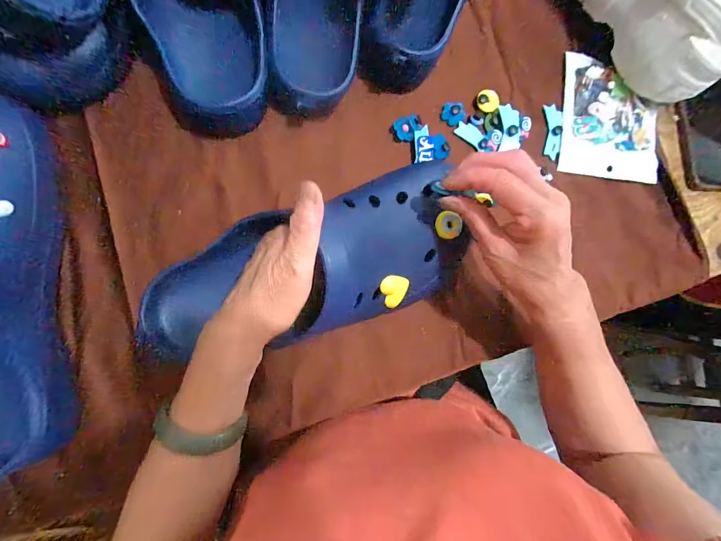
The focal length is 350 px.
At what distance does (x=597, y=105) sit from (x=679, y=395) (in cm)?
102.8

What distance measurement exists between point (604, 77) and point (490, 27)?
0.141 metres

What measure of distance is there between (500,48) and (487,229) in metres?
0.279

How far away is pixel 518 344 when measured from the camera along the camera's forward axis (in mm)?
361

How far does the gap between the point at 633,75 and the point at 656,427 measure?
1.500 meters

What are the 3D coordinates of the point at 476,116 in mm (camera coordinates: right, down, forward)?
(126, -168, 387)

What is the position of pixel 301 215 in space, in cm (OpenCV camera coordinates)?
(-3.9, -3.6, 23.2)

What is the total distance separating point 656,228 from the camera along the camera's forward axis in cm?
40.9

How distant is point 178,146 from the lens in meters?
0.331

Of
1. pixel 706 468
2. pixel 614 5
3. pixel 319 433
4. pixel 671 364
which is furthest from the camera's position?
pixel 706 468

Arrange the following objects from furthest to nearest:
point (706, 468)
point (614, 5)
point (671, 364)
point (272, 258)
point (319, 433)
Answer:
1. point (706, 468)
2. point (671, 364)
3. point (614, 5)
4. point (319, 433)
5. point (272, 258)

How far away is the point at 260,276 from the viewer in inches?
9.39

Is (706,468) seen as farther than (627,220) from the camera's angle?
Yes

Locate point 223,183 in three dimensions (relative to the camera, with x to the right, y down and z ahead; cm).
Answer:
(-13.6, -8.5, 35.0)

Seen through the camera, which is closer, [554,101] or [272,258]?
[272,258]

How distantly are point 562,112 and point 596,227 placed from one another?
13.8cm

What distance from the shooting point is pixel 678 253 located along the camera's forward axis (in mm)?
408

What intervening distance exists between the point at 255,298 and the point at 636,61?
18.13 inches

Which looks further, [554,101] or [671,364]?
[671,364]

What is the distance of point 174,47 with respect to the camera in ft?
0.989

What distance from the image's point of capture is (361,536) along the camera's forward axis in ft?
0.671

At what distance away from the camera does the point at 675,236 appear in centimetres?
41.0

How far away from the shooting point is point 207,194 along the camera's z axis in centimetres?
34.7
